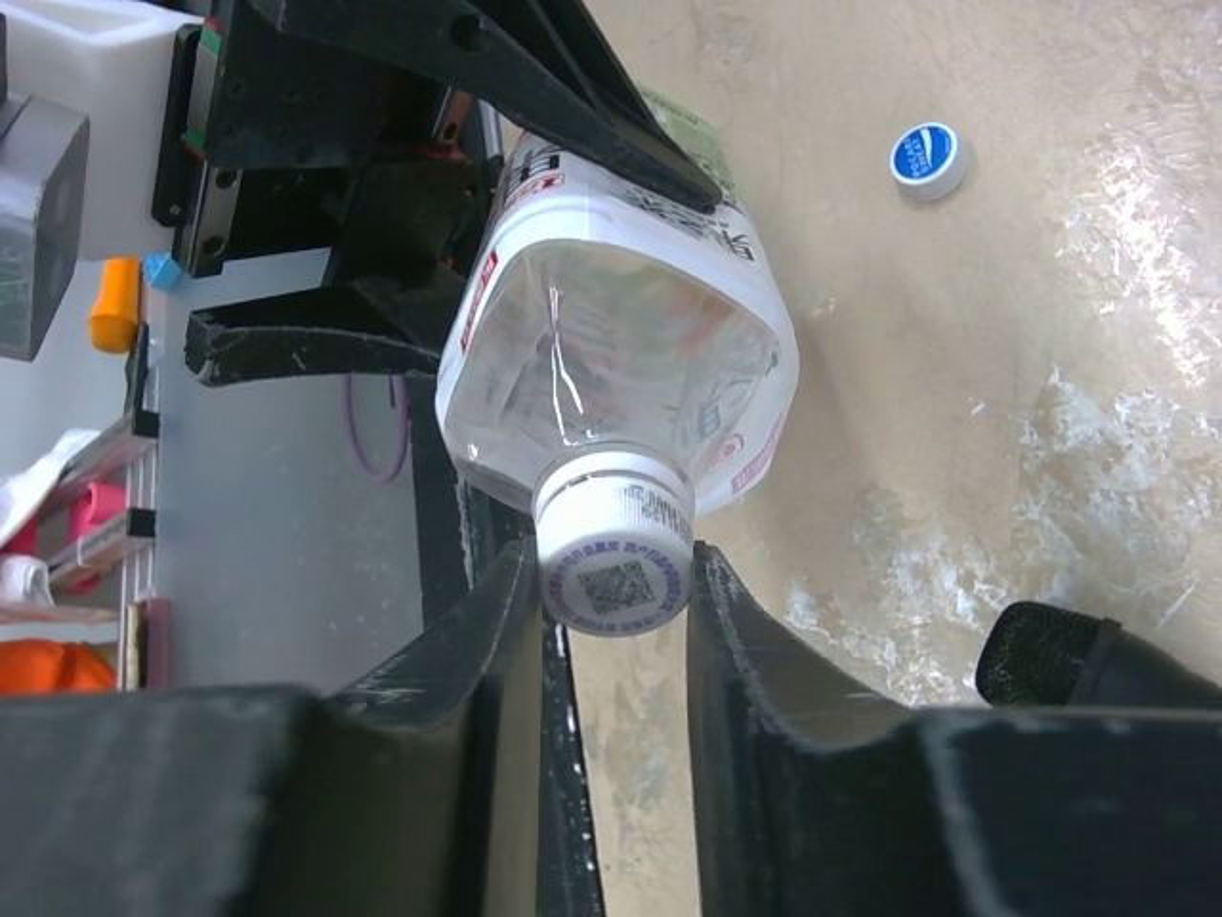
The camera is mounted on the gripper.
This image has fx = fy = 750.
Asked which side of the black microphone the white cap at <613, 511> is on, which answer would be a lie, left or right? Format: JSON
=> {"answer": "right"}
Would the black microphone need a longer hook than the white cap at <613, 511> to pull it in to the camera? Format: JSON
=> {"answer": "yes"}
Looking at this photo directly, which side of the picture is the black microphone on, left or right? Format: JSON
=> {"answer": "right"}
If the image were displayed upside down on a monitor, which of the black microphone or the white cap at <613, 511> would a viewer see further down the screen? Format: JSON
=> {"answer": "the white cap"}
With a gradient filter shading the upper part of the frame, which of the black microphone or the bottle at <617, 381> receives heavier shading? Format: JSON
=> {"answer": "the bottle"}
